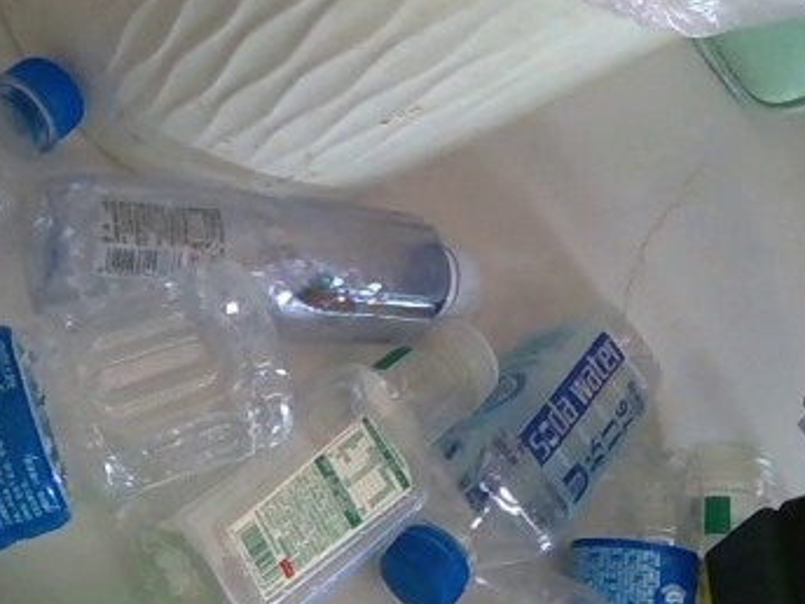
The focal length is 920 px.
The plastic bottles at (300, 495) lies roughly 21.3 centimetres from the fingertips.
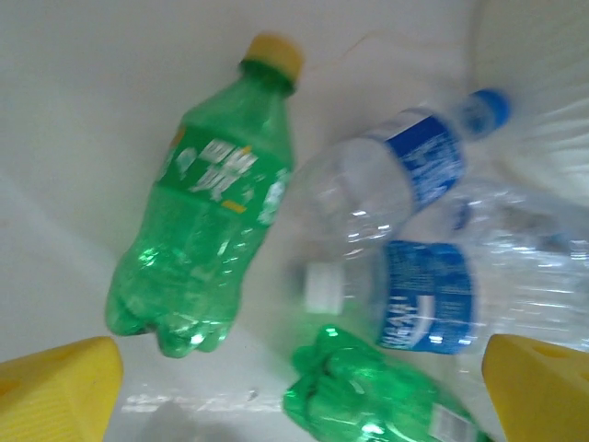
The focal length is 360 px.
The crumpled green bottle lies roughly 10.9 centimetres from the fingertips.
